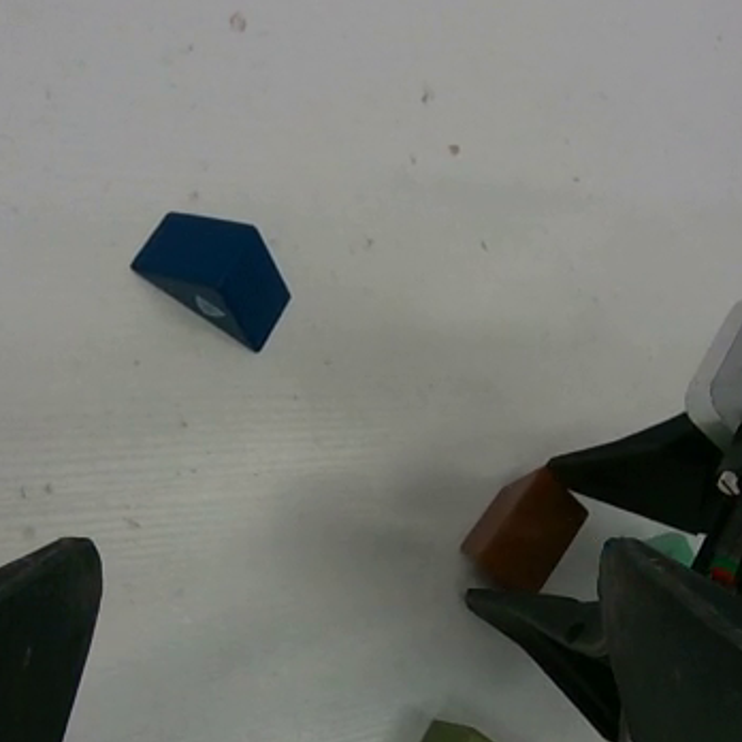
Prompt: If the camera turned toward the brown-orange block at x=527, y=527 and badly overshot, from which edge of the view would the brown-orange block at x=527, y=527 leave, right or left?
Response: left

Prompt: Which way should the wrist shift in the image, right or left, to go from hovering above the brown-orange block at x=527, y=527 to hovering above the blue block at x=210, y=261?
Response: left

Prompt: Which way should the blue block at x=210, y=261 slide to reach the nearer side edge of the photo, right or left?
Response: left

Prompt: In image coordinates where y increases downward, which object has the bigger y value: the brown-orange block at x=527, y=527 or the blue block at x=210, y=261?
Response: the brown-orange block

